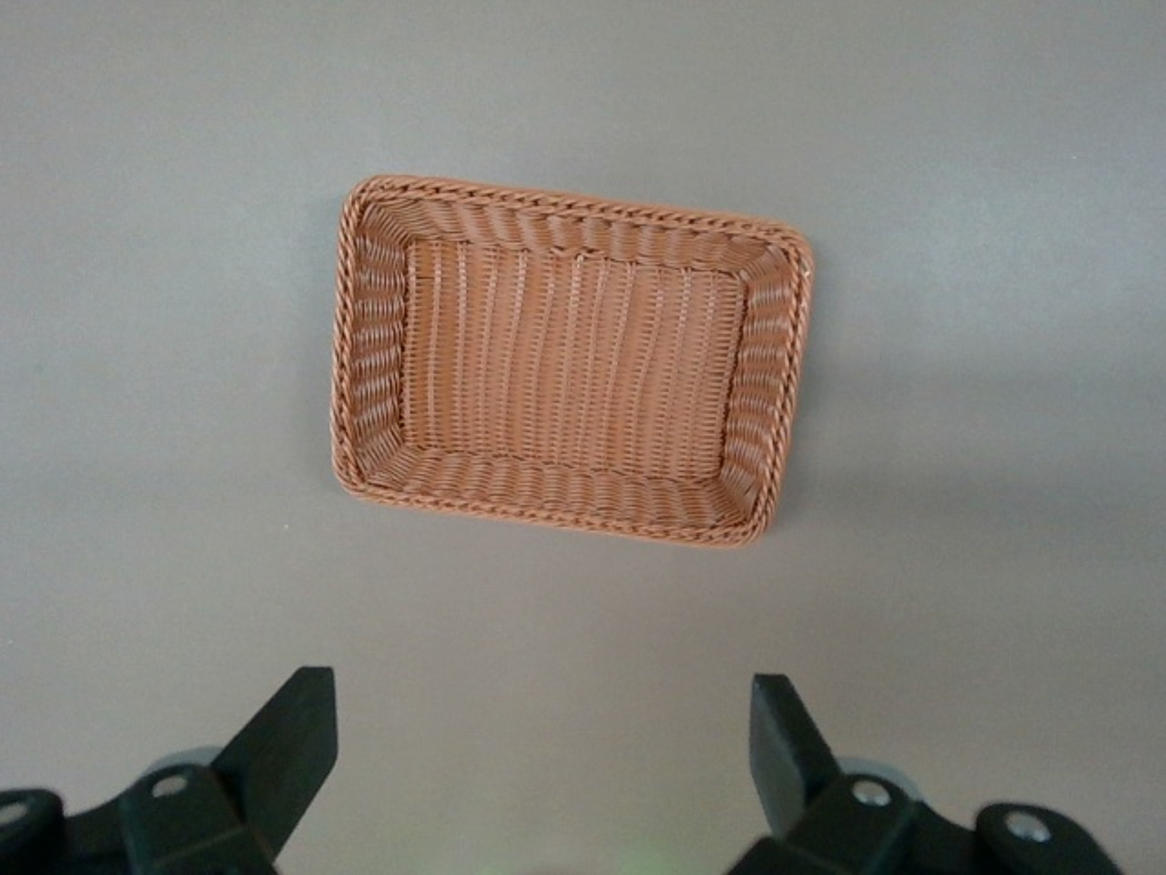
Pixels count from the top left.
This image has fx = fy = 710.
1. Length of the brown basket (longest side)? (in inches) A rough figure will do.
13
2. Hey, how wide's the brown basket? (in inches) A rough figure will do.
10
